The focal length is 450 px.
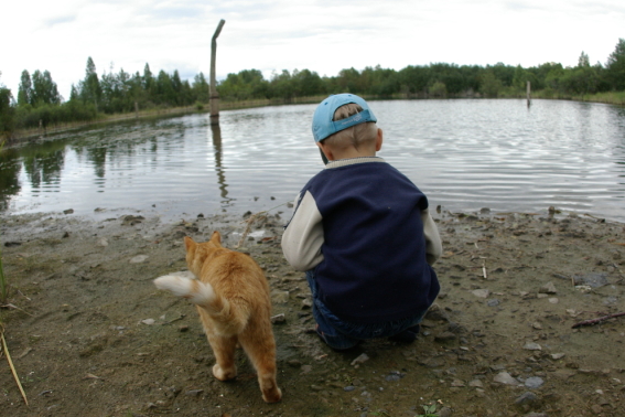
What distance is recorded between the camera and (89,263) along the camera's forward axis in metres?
4.69

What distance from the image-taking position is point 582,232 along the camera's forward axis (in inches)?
202

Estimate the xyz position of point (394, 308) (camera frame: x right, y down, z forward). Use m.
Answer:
(0.46, 0.56, 2.55)

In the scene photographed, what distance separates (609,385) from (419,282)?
3.58ft

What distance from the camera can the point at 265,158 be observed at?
13687 mm

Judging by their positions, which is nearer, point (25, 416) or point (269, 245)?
point (25, 416)

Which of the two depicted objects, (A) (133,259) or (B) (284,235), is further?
(A) (133,259)

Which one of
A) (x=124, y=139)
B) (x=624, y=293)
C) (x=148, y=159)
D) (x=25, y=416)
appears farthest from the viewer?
(x=124, y=139)

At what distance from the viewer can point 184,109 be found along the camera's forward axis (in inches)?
3004

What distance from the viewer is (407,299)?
8.37 ft

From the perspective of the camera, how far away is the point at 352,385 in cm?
254

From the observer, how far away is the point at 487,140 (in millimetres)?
15582

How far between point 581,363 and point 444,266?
1.75 m

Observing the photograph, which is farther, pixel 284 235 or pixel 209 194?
pixel 209 194

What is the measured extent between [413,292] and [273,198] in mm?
5982

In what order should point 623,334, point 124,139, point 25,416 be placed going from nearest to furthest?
point 25,416, point 623,334, point 124,139

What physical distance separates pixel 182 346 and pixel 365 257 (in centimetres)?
146

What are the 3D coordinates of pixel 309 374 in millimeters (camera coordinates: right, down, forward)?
(-20, 989, 2687)

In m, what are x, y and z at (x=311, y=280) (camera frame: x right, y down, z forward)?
(-0.01, 0.45, 2.83)

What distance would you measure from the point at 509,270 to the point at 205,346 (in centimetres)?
272

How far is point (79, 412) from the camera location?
7.76 ft

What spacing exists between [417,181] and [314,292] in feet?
23.0

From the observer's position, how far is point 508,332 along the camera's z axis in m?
3.02
